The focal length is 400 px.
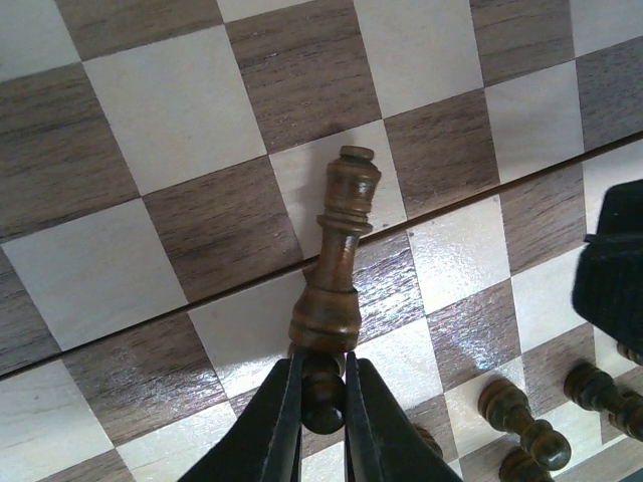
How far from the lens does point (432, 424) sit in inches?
5.08

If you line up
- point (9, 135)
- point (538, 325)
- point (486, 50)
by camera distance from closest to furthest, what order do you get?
1. point (9, 135)
2. point (486, 50)
3. point (538, 325)

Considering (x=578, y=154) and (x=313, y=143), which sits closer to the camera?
(x=313, y=143)

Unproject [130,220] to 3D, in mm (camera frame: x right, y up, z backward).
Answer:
(-44, 5, -89)

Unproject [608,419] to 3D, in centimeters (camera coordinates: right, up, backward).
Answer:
(11.3, -6.9, -15.4)

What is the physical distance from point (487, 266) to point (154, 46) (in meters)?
0.10

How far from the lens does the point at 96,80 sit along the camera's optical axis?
0.268ft

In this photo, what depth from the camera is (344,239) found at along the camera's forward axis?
0.09m

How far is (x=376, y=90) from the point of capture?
0.321ft

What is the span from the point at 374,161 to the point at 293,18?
0.125ft

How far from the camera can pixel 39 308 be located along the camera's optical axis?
0.09 metres

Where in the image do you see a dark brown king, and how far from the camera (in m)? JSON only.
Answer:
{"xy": [342, 252], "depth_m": 0.092}

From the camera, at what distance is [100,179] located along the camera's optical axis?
8.6 centimetres

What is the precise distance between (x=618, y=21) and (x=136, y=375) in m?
0.16

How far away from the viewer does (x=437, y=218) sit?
0.11 metres

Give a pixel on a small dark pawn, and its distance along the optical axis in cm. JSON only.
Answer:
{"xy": [324, 403], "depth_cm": 8.3}

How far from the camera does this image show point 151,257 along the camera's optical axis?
92 mm

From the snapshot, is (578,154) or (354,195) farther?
(578,154)

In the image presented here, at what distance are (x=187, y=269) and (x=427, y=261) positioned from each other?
2.57 inches
